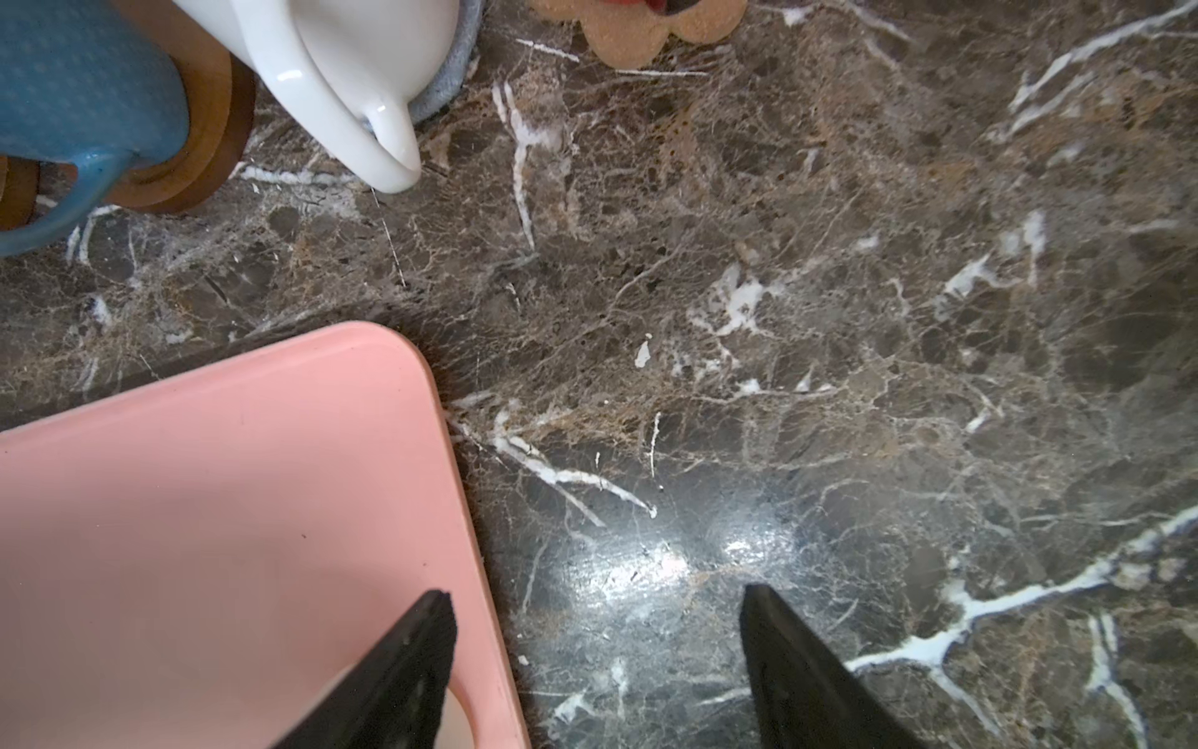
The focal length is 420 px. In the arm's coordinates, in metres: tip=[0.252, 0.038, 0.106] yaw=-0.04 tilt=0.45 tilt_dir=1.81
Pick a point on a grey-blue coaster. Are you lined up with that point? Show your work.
Grey-blue coaster: pixel (443, 89)
Going straight down, the gripper lands at: (623, 481)
Error right in the picture ≈ -0.080 m
Error up in the picture ≈ 0.164 m
Picture right, in the arm's axes = (cos(yaw), sin(yaw)) = (cos(-0.04), sin(-0.04)) = (0.999, -0.040)
Picture up, in the arm's axes = (-sin(yaw), cos(yaw)) = (0.040, 0.999)
Move = error right · picture right + error up · picture up = -0.080 · (0.999, -0.040) + 0.164 · (0.040, 0.999) = (-0.073, 0.167) m
New position = tip + move = (0.252, 0.038) + (-0.073, 0.167) = (0.179, 0.205) m
Distance to move = √((-0.073)² + 0.167²) = 0.182 m
Lined up (within 0.02 m)? 0.182 ≥ 0.02, so no
